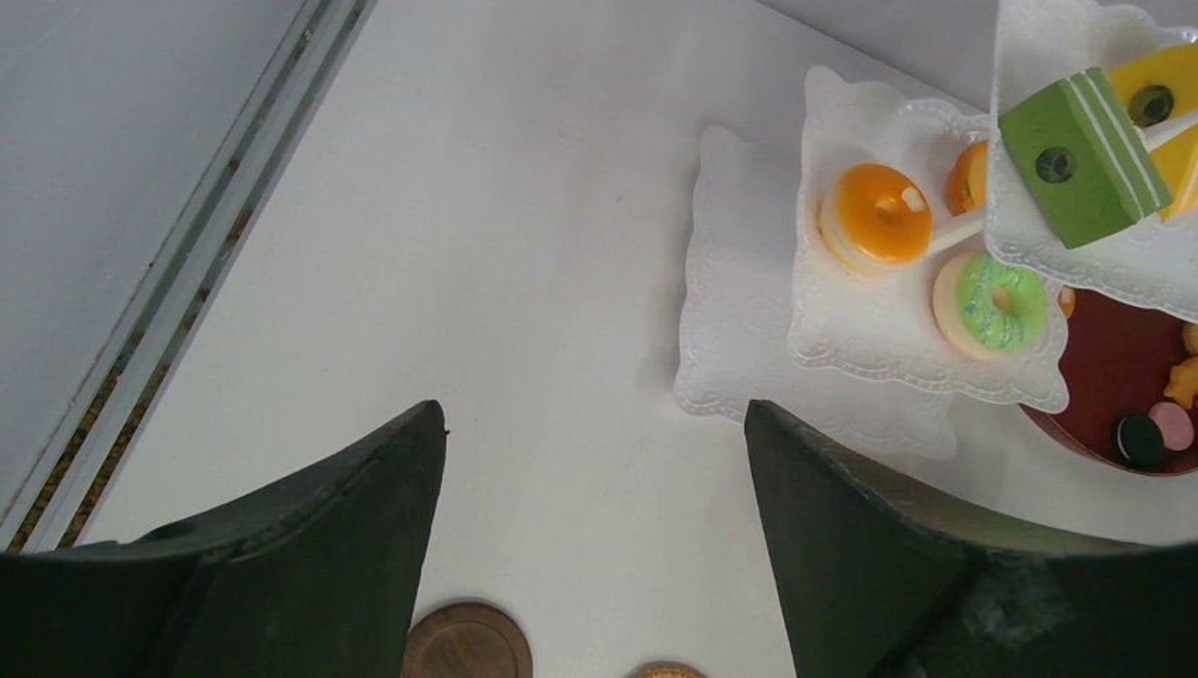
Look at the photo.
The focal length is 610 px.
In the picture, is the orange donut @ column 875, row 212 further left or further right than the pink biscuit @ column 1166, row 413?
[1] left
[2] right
[1]
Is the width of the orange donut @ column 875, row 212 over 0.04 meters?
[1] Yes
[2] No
[1]
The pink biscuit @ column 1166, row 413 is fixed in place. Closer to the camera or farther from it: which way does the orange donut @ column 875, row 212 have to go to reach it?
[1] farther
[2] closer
[1]
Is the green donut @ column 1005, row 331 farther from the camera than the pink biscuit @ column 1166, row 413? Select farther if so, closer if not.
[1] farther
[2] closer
[2]
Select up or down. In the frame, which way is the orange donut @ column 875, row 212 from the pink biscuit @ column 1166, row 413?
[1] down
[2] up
[2]
